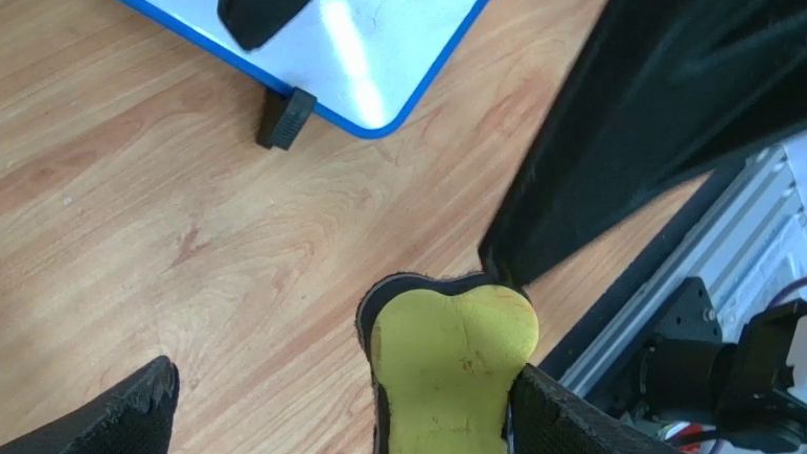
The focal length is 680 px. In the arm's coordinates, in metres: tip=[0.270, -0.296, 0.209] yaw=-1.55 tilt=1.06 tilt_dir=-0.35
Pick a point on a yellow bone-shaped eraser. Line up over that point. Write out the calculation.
Yellow bone-shaped eraser: at (450, 449)
Where the gripper would land: (342, 376)
Gap right in the image ~ 0.019 m
Gap up in the image ~ -0.015 m
Image right, in the arm's axes = (cos(yaw), sin(yaw)) = (cos(-1.55), sin(-1.55)) = (0.021, -1.000)
Image up, in the arm's axes = (-sin(yaw), cos(yaw)) = (1.000, 0.021)
Move = gap right * image right + gap up * image up = 0.019 * (0.021, -1.000) + (-0.015) * (1.000, 0.021) = (-0.015, -0.019) m
New position = tip + move = (0.270, -0.296) + (-0.015, -0.019) = (0.255, -0.315) m
Distance to move = sqrt((-0.015)**2 + (-0.019)**2) = 0.024 m
Already lined up (within 0.02 m)? 0.024 >= 0.02, so no
